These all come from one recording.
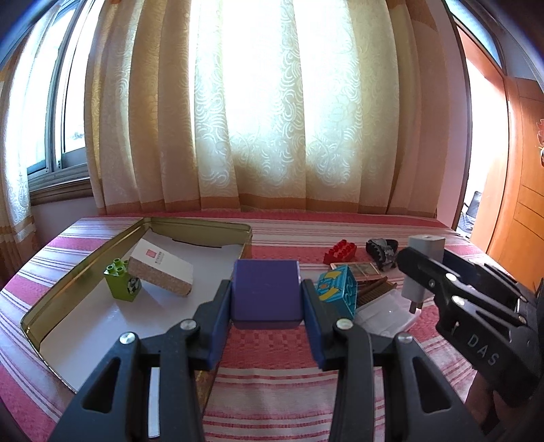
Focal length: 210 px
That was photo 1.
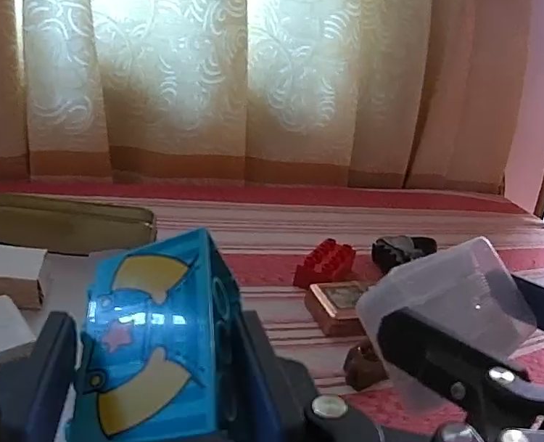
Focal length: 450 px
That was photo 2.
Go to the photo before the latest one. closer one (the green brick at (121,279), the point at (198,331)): The point at (198,331)
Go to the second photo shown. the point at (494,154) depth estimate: 706 millimetres
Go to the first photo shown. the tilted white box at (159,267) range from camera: 203 millimetres
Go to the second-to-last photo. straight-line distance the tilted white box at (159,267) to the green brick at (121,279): 50 millimetres
